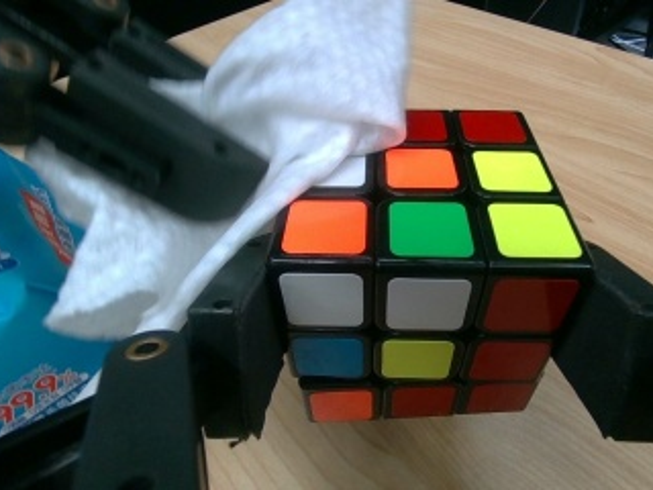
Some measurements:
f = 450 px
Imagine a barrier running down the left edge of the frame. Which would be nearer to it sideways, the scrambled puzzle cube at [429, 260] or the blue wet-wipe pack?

The blue wet-wipe pack

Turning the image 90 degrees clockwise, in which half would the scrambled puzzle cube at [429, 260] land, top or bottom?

Bottom

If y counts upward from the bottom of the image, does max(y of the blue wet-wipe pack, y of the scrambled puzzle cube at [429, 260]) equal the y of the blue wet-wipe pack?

No

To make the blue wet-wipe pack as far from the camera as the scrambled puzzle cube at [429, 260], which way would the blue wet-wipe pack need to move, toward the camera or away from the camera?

Toward the camera

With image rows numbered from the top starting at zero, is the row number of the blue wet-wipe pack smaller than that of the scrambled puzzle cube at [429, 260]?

No

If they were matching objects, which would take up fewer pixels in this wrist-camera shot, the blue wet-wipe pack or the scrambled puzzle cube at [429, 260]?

The blue wet-wipe pack

